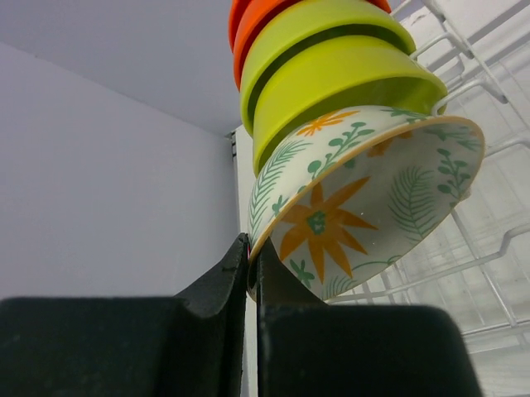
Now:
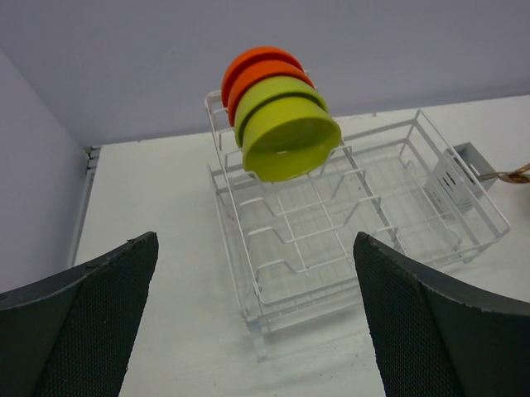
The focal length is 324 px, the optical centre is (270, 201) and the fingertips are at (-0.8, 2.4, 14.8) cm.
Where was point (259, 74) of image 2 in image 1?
[256, 16]
